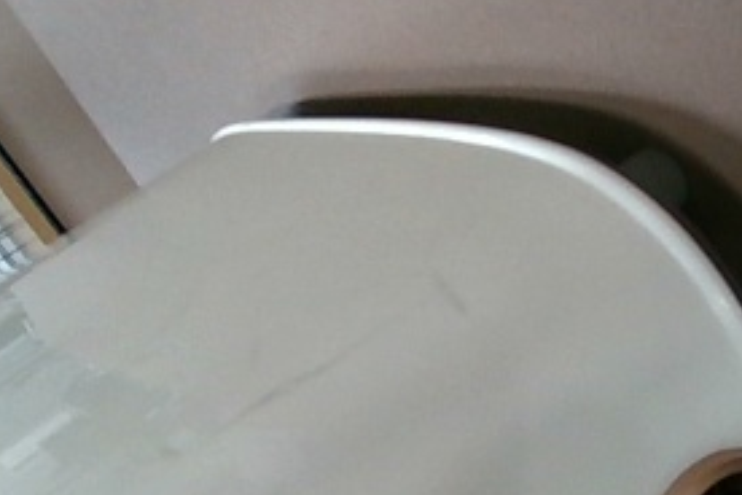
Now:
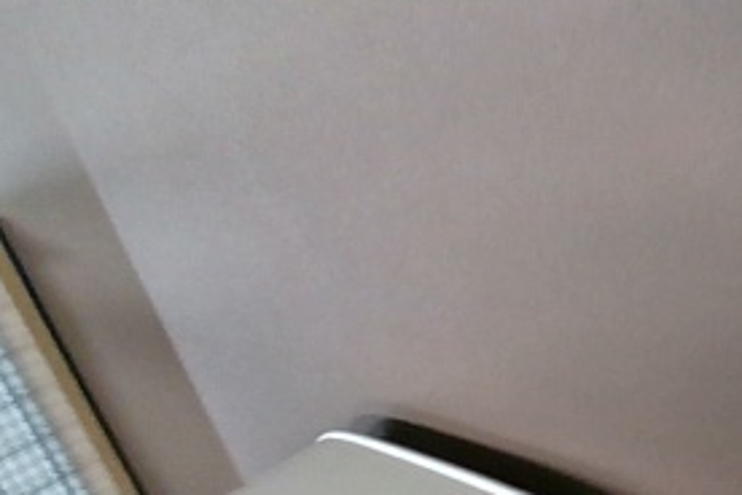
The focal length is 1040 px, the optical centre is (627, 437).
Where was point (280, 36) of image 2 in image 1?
out of view
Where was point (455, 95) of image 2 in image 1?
out of view
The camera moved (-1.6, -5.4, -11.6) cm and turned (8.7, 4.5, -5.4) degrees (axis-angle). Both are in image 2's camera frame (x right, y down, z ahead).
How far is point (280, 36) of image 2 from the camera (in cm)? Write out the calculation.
Match in image 1: out of view, so can't triangulate
Estimated depth ≈ 33.9 cm
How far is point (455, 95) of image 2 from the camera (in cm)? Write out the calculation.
Match in image 1: out of view, so can't triangulate
Estimated depth ≈ 28.7 cm
